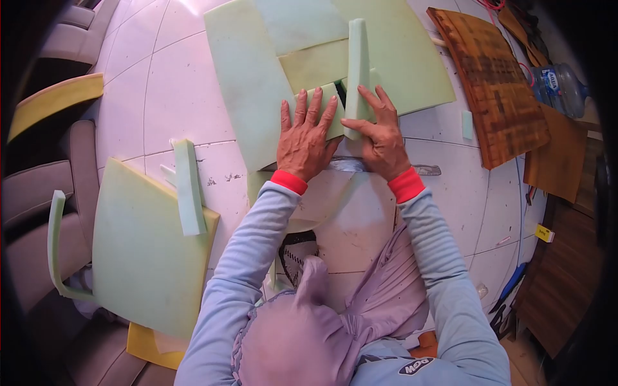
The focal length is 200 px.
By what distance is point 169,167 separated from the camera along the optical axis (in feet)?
1.667

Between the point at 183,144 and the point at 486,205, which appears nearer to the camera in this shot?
the point at 183,144

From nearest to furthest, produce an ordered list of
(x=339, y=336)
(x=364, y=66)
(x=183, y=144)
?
1. (x=339, y=336)
2. (x=364, y=66)
3. (x=183, y=144)

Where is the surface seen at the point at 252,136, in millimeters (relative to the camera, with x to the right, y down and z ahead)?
(-109, -128, 374)

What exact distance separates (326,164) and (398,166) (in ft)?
0.465

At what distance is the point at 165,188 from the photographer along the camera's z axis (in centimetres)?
49.2

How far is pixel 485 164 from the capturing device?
17.36 inches

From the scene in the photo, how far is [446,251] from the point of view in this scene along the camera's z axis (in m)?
0.281

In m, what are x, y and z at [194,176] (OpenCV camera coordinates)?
(-0.301, -0.062, 0.474)

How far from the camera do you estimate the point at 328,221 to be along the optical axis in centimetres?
53.3

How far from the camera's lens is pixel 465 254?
546mm

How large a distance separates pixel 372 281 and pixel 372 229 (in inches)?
5.75

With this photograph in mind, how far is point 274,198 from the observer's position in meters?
0.347

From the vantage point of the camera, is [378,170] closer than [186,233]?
Yes

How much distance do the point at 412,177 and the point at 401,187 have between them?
27mm

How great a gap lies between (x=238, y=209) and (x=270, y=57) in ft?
1.315

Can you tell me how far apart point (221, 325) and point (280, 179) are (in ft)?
0.857

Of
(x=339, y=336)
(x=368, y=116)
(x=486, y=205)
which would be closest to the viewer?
(x=339, y=336)

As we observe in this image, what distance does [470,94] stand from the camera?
1.242ft

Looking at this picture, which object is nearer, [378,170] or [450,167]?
[378,170]

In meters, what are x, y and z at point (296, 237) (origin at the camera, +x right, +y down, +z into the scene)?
(-0.027, 0.101, 0.529)

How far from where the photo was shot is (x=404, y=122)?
0.458 meters

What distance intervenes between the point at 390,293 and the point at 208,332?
1.262 ft
